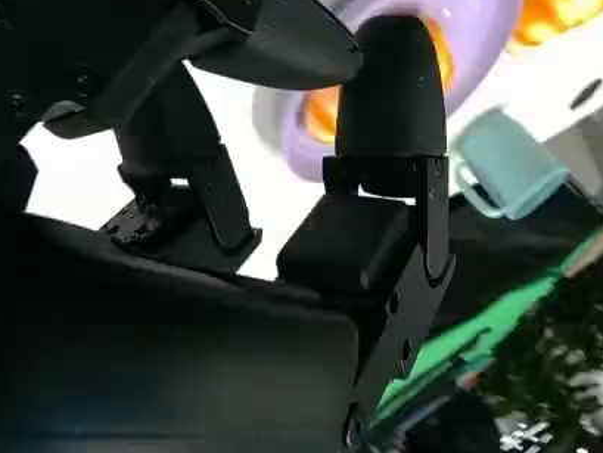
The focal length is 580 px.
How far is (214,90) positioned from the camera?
0.311 meters

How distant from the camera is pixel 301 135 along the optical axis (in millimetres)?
381

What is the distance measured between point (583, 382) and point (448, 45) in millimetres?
4081

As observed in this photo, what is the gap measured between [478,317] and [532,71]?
621mm

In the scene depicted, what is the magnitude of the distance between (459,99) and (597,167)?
201.4 cm

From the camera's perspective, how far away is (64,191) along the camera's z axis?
0.308 m

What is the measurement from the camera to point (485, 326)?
119.2cm

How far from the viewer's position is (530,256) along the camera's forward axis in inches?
43.68

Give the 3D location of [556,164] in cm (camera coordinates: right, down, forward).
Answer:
(25.3, -6.1, 54.7)

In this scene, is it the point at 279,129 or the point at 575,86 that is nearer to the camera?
the point at 279,129

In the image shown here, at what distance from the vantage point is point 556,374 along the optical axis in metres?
3.843

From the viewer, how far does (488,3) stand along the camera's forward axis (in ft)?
1.248

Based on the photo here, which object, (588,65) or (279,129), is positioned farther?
(588,65)

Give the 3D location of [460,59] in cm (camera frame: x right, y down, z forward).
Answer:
(12.1, -12.8, 42.5)

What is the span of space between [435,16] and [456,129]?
0.670 feet

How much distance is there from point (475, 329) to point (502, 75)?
730 mm

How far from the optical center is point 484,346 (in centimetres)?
140.0

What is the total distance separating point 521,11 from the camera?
14.96 inches

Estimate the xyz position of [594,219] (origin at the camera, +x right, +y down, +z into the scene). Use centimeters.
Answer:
(62.4, -1.4, 116.8)

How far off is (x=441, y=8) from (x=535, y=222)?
2.856ft
